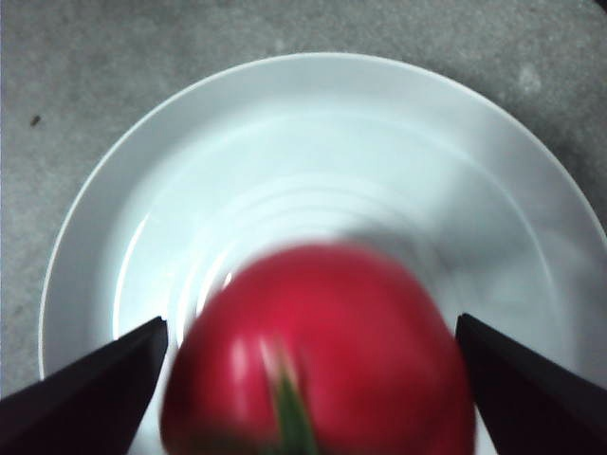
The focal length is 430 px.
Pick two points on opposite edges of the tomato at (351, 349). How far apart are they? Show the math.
Physical size ≈ 6.4 cm
Edges: (180, 349), (458, 349)
Size in the image = 458 - 180 = 278 px
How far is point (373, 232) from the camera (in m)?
0.149
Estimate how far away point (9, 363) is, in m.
0.172
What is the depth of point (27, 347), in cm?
17.1
